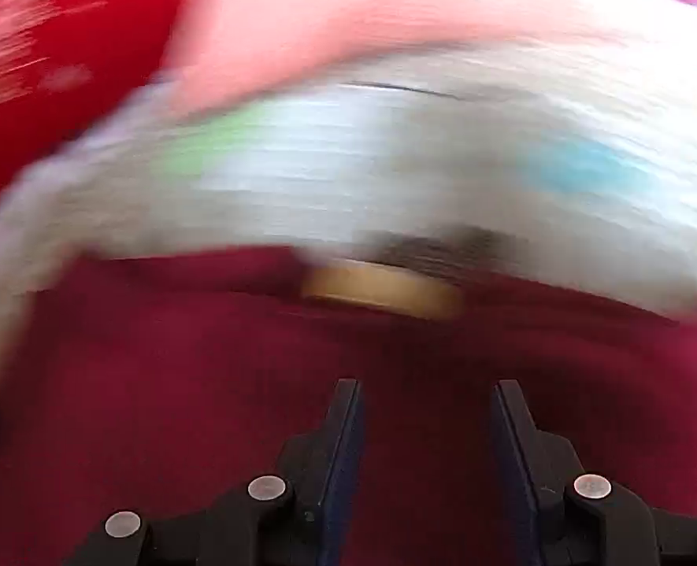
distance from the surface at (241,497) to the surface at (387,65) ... 13.6in.
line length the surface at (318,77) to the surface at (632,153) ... 9.5in.
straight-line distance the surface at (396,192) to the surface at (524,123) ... 3.6in.
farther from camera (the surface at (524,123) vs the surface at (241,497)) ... The surface at (524,123).
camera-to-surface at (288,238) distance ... 10.1in.
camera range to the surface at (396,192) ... 10.2in.
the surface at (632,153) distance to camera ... 9.1in.
